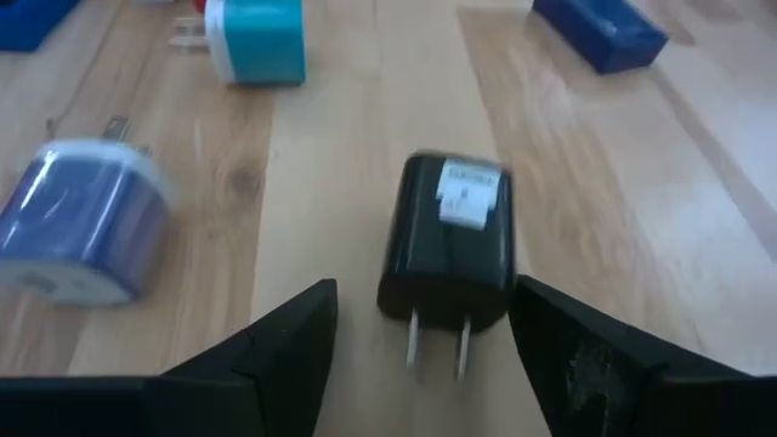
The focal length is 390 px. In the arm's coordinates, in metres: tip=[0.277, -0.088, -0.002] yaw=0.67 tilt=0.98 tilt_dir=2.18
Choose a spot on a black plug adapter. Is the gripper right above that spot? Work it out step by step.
Black plug adapter: pixel (448, 254)
Where the gripper would land: (427, 290)
Gap right in the image ≈ 0.001 m
Gap up in the image ≈ 0.000 m
Image right, in the arm's axes = (cos(yaw), sin(yaw)) = (cos(0.67), sin(0.67)) = (0.784, 0.621)
Image up, in the arm's axes = (-sin(yaw), cos(yaw)) = (-0.621, 0.784)
Move = gap right × image right + gap up × image up = 0.001 × (0.784, 0.621) + 0.000 × (-0.621, 0.784) = (0.001, 0.001) m
Target = tip + move = (0.277, -0.088) + (0.001, 0.001) = (0.278, -0.087) m
Length of the move = √(0.001² + 0.001²) = 0.001 m
Lined up (within 0.02 m)? 0.001 < 0.02, so yes
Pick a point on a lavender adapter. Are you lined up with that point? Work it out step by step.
Lavender adapter: pixel (79, 225)
Where the gripper would land: (427, 290)
Gap right in the image ≈ -0.086 m
Gap up in the image ≈ 0.004 m
Image right, in the arm's axes = (cos(yaw), sin(yaw)) = (cos(0.67), sin(0.67)) = (0.784, 0.621)
Image up, in the arm's axes = (-sin(yaw), cos(yaw)) = (-0.621, 0.784)
Move = gap right × image right + gap up × image up = -0.086 × (0.784, 0.621) + 0.004 × (-0.621, 0.784) = (-0.070, -0.050) m
Target = tip + move = (0.277, -0.088) + (-0.070, -0.050) = (0.207, -0.138) m
Length of the move = √((-0.070)² + (-0.050)²) = 0.086 m
Lined up (within 0.02 m)? 0.086 ≥ 0.02, so no
